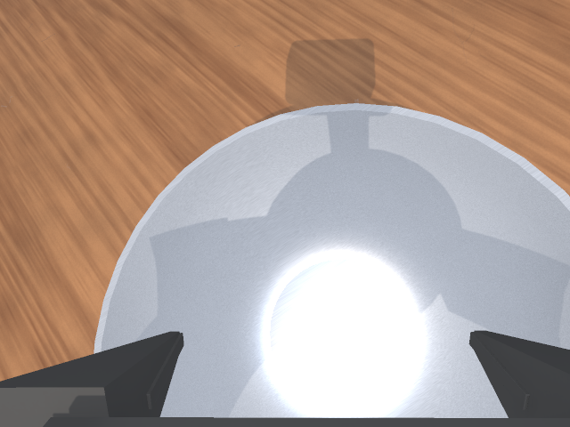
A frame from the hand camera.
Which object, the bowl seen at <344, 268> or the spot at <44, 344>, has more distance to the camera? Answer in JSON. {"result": "spot at <44, 344>"}
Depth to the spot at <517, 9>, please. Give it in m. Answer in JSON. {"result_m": 0.193}
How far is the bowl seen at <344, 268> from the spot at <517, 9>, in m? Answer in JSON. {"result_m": 0.179}
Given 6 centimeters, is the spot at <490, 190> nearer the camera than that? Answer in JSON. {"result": false}
